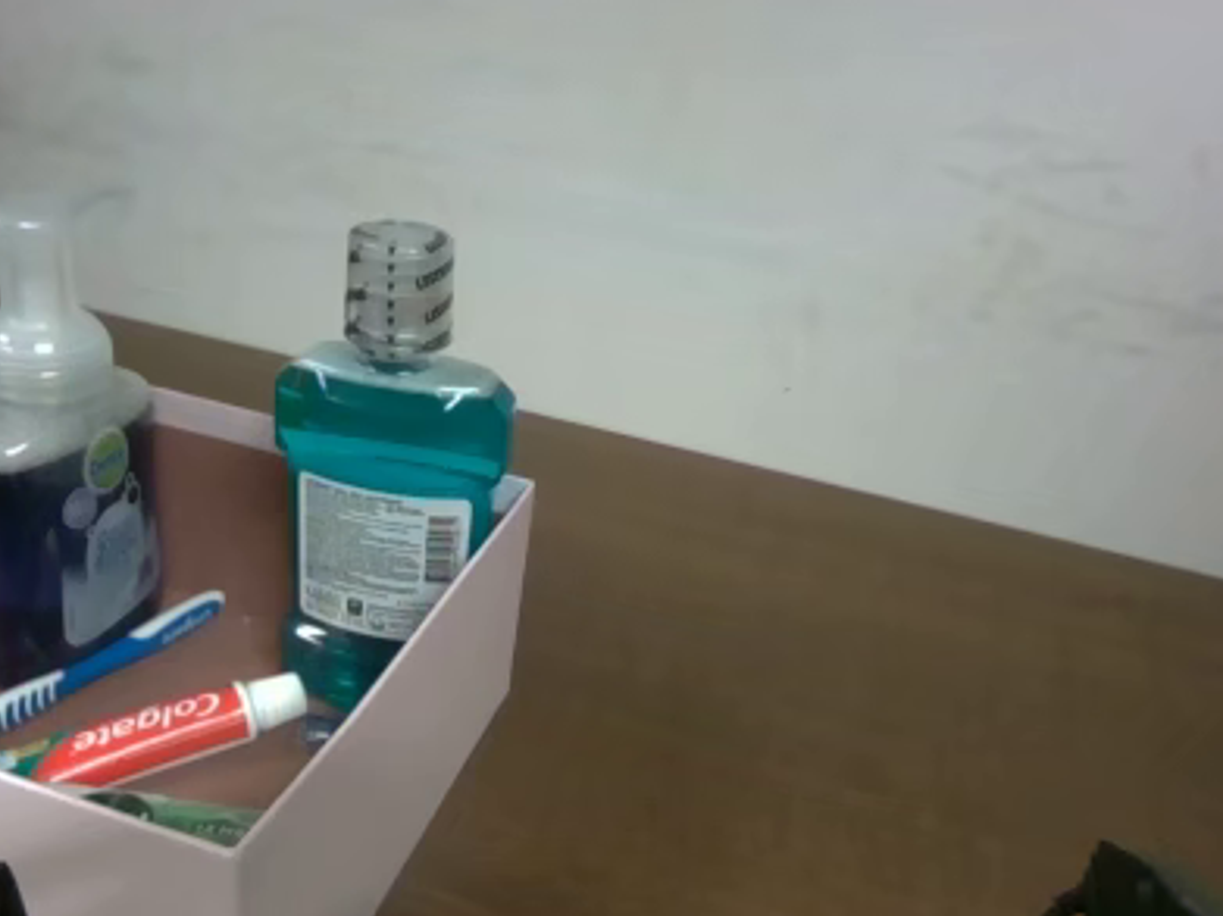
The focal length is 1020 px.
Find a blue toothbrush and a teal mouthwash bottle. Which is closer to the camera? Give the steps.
Blue toothbrush: at (29, 701), depth: about 35.4 cm
Teal mouthwash bottle: at (389, 411), depth: about 31.5 cm
Depths: 31.5 < 35.4
Closer: teal mouthwash bottle
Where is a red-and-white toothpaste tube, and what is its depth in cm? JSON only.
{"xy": [201, 723], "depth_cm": 34.2}
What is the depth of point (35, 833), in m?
0.214
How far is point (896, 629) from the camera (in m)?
0.470
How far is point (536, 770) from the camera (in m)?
0.362
